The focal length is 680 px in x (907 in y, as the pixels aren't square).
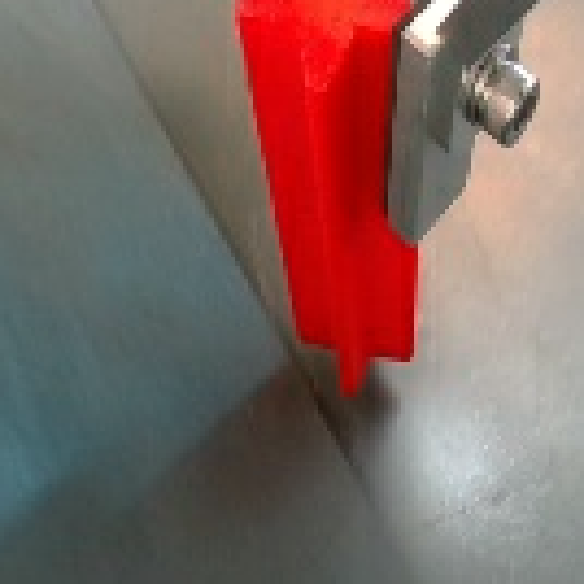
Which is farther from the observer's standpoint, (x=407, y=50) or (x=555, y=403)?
(x=555, y=403)

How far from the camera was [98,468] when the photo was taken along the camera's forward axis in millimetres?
144

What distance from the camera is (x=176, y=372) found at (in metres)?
0.175

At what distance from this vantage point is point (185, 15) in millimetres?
284

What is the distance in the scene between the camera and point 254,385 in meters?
0.191

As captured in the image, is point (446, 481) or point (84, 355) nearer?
point (84, 355)

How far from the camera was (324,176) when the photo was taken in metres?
0.131

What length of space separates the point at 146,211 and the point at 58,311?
0.171ft

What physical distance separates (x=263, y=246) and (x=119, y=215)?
0.056m

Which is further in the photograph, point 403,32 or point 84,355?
point 84,355

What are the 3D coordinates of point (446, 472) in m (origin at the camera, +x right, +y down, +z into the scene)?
(0.047, 0.041, 0.205)

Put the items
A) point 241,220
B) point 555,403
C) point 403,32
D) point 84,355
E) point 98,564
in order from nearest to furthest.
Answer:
point 403,32 < point 98,564 < point 84,355 < point 555,403 < point 241,220

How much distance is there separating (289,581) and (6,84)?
0.448 ft

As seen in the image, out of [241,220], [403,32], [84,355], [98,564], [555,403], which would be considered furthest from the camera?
[241,220]

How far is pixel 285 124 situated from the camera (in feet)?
0.430

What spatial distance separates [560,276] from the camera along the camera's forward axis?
22.7cm

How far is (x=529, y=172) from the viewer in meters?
0.245

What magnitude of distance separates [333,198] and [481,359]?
10.2 cm

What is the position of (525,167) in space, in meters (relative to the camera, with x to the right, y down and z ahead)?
(0.086, -0.034, 0.245)

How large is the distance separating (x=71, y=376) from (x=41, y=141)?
0.225ft

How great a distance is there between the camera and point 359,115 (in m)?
0.128

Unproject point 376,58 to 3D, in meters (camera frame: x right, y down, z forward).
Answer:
(0.015, -0.031, 0.119)
